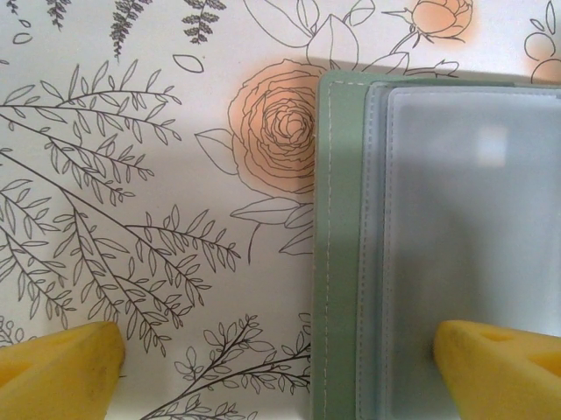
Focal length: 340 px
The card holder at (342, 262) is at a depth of 9.3 cm.
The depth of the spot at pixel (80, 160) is 9.5 cm.
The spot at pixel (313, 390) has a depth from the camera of 9.6 cm.
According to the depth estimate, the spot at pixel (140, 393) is 9.6 cm from the camera.
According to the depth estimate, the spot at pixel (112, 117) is 9.6 cm from the camera.
